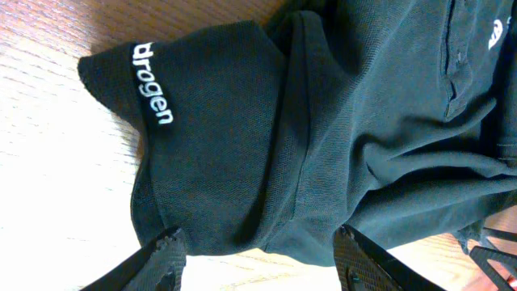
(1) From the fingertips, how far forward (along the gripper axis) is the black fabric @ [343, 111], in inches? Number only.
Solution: 2.1
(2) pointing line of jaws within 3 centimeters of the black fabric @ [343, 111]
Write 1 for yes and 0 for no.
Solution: 0
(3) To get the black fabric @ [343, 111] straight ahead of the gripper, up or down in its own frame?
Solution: up
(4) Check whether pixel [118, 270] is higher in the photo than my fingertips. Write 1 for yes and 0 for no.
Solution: 0
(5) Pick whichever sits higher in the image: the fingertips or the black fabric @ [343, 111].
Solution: the black fabric @ [343, 111]
